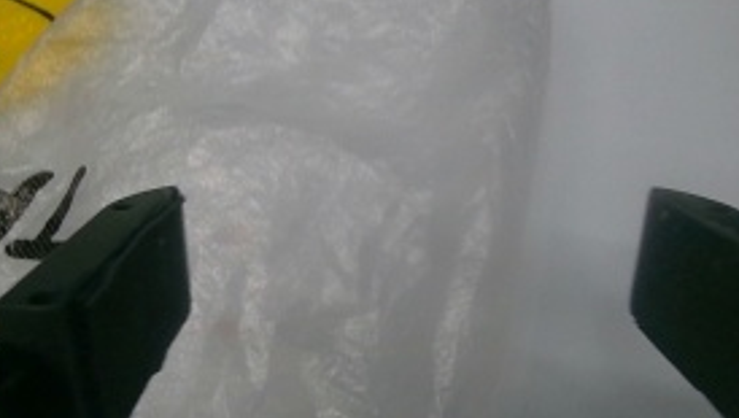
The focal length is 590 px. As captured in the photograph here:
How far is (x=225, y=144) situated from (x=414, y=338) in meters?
0.078

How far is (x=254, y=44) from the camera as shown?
18.9 centimetres

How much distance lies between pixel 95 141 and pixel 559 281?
136 millimetres

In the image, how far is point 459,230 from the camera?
0.460 feet

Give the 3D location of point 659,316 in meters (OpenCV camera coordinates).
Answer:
(0.045, 0.017, 0.091)

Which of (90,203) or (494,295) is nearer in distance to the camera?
(494,295)

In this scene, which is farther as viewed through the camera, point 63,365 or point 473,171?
point 473,171

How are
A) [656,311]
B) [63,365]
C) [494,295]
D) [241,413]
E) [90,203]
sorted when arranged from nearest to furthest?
[63,365]
[656,311]
[241,413]
[494,295]
[90,203]

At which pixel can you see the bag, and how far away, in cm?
[265,149], 16.0 cm

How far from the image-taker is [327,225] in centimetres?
14.0

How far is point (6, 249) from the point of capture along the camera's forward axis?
151 mm

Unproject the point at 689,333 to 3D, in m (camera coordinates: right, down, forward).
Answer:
(0.046, 0.018, 0.085)

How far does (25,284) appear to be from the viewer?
0.231ft

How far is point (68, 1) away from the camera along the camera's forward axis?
0.714 feet

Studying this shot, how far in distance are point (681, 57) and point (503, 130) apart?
0.071m

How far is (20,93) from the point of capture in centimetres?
19.0

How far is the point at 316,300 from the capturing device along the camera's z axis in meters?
0.127

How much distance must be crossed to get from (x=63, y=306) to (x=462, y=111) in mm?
118
